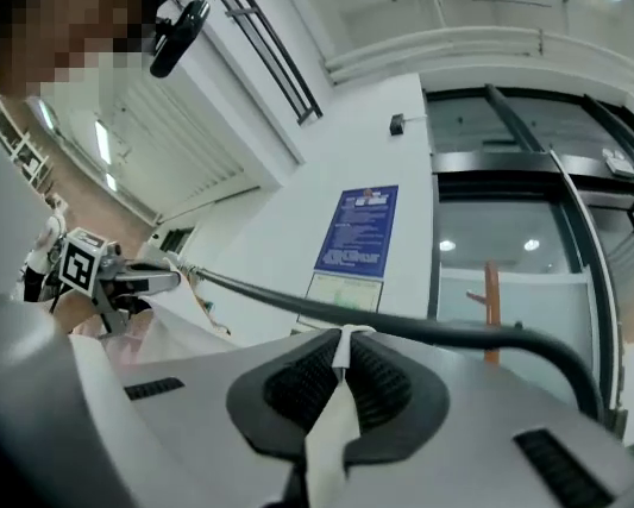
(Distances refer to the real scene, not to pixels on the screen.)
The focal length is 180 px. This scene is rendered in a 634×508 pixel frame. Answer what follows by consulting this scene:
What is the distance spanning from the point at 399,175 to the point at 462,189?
0.61 meters

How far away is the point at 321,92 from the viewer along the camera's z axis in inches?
81.58

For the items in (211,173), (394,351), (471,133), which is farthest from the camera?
(211,173)

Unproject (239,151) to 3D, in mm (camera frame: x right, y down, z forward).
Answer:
(-577, -720, 1156)

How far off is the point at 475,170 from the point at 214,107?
67.15 inches

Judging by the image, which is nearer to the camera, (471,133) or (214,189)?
(471,133)

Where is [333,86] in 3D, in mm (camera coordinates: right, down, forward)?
(185, -2789, 2291)

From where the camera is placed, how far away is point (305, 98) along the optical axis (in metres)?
1.73

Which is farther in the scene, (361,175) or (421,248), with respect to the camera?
(361,175)

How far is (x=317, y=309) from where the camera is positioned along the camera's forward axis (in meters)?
0.22

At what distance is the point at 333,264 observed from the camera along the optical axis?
0.73 m

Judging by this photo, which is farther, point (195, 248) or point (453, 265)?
point (195, 248)

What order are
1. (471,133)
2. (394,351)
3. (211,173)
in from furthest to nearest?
1. (211,173)
2. (471,133)
3. (394,351)

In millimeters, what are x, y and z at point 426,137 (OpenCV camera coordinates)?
(635, -694, 820)

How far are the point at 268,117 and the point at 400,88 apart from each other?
5.033ft

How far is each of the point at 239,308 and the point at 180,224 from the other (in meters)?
3.73

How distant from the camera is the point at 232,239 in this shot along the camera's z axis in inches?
53.67

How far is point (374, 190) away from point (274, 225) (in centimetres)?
64.4

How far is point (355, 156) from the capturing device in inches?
41.74

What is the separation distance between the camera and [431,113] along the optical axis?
5.362ft

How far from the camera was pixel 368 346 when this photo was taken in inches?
3.53

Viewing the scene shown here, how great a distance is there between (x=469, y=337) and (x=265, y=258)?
0.98 m

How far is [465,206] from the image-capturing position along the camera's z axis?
946mm
